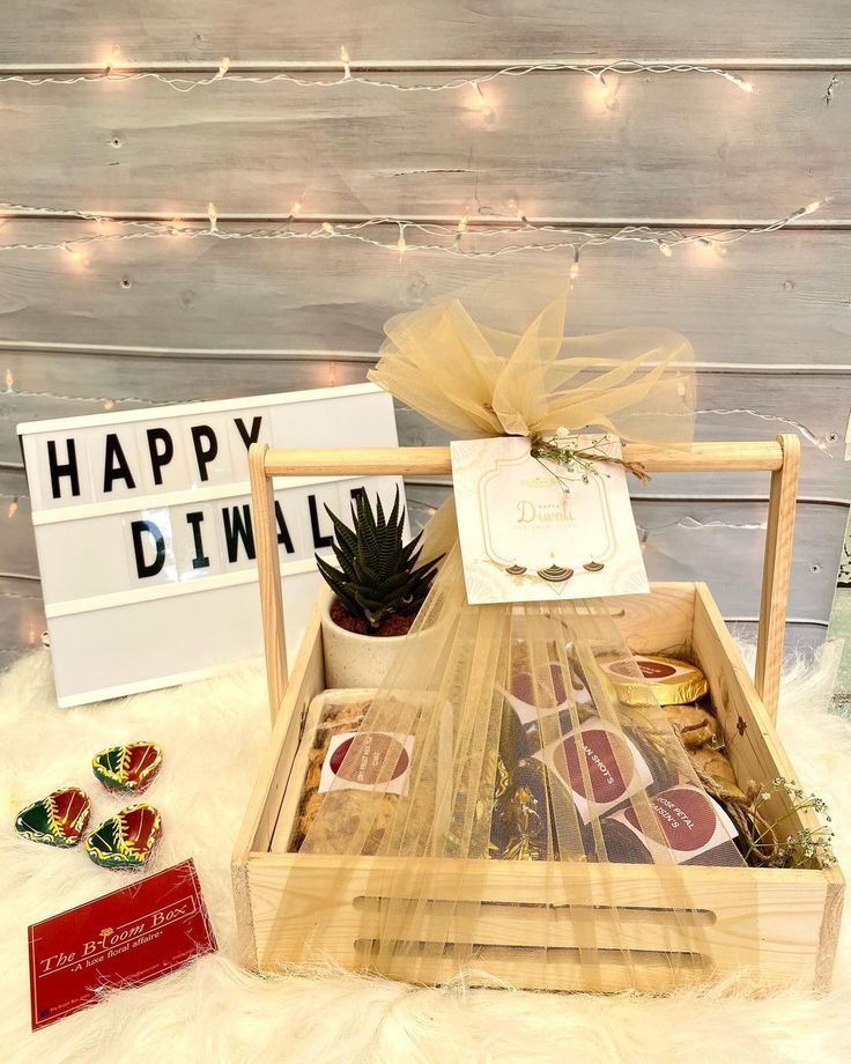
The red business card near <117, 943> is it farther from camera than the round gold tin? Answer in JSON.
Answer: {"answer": false}
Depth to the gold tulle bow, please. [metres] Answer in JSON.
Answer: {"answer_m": 0.644}
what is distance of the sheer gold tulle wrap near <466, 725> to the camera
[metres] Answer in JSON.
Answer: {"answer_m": 0.658}
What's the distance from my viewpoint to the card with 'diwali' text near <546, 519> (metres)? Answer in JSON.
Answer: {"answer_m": 0.658}
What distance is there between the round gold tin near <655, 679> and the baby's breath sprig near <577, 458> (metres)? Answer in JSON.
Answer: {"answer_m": 0.191}
